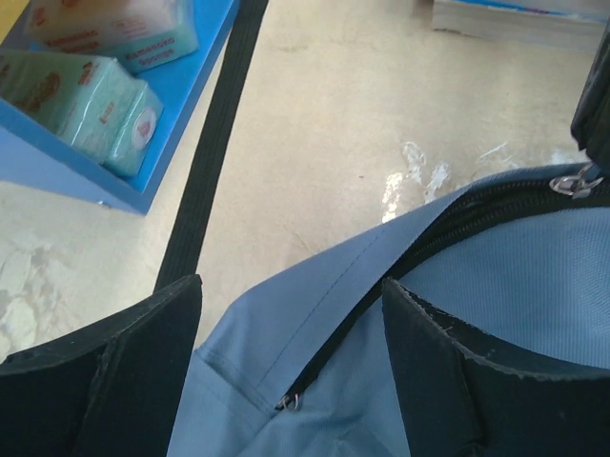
1. Need the left-right offset of the black webbing strap located at (x=185, y=243) wrt the fingertips. In centimetres, please. Round it.
Left by 8 centimeters
2. For this image, determine the depth of the black webbing strap located at (x=185, y=243). In centimetres, please. Round it.
26 centimeters
